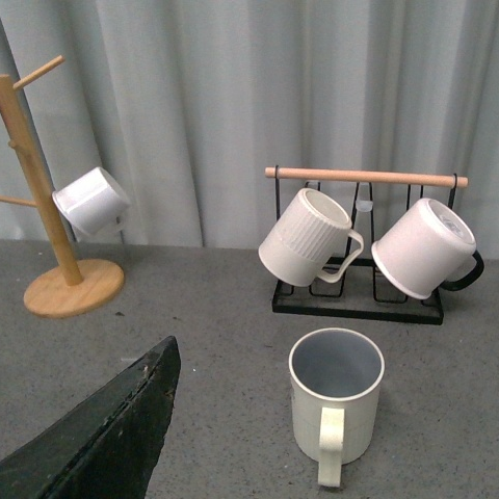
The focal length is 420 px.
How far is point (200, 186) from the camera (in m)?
0.669
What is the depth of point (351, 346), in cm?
38.8
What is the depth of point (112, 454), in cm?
7.1
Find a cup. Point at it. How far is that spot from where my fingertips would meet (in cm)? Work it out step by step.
Where the fingertips would meet: pixel (339, 347), depth ≈ 10.0 cm
Cup: pixel (337, 399), depth ≈ 31.9 cm
Forward = object depth - fingertip depth = 31.9 - 10.0 = 21.9 cm
Right of the fingertips ≈ 1.5 cm
Down from the fingertips ≈ 9.0 cm
Total distance = √(forward² + right² + down²) = √(21.9² + 1.5² + 9.0²) = 23.7 cm
